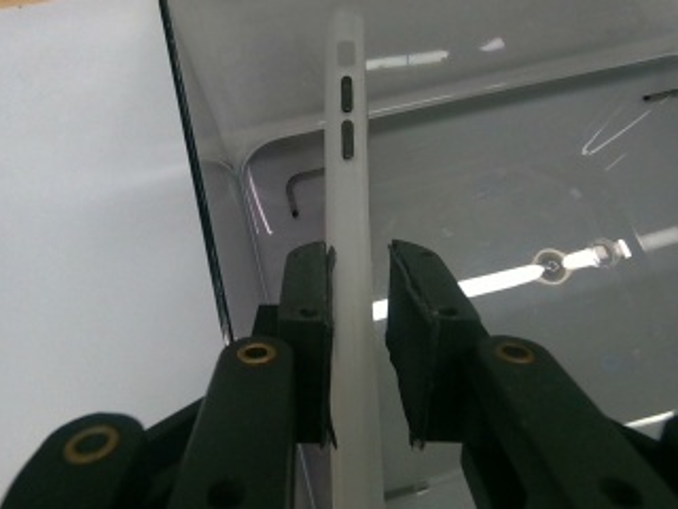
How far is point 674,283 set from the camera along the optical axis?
188 mm

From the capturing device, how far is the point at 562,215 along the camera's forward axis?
19.4 cm

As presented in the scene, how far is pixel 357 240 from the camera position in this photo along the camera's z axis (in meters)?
0.097

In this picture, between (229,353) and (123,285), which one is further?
(123,285)

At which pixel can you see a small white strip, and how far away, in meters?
(350, 281), 0.093 meters

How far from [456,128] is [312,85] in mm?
66

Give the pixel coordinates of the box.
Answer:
(212,213)

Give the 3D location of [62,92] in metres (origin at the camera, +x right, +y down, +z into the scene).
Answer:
(-0.126, -0.074, 0.201)

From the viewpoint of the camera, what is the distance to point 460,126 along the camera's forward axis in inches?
8.06

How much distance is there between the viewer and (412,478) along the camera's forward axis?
161 mm

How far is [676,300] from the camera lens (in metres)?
0.186

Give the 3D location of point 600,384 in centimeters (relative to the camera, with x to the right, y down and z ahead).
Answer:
(9.6, 4.8, 17.4)

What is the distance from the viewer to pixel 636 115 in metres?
0.211

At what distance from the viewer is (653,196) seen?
0.653 feet

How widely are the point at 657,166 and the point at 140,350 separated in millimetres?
226

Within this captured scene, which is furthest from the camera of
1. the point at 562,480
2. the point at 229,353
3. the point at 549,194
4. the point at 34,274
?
the point at 549,194

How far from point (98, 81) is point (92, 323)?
0.365 feet

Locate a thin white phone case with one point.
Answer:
(348,160)

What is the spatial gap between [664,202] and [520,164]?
0.199 ft

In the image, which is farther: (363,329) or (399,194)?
(399,194)
